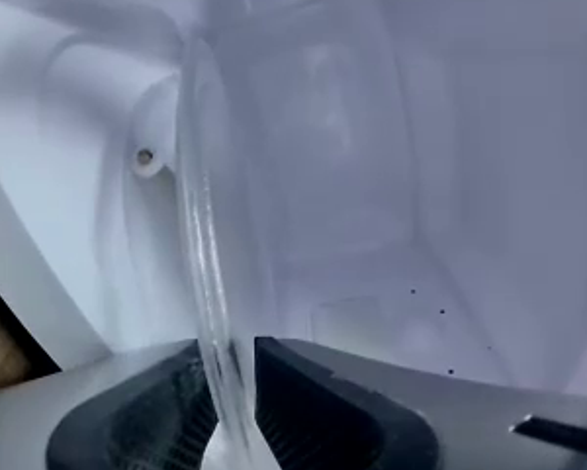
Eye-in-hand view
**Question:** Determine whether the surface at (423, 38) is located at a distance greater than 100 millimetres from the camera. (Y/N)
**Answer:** Y

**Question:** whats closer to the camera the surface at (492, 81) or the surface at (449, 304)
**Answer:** the surface at (492, 81)

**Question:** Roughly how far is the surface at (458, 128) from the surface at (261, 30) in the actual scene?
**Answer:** 197 millimetres

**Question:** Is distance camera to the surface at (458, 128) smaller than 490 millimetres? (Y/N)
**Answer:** Y

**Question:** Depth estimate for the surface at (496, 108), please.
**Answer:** 182 millimetres

